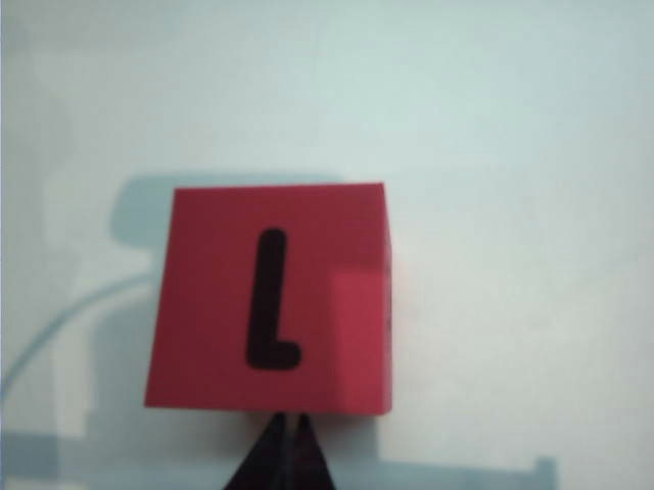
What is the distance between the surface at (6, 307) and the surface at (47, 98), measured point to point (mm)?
79 millimeters.
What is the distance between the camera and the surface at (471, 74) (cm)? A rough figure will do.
15 centimeters.
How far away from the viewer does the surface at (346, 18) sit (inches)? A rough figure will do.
6 inches.
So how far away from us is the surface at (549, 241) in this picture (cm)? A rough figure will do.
14 centimeters.
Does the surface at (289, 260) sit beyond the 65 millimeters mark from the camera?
Yes.
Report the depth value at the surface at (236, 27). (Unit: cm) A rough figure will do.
16 centimeters.
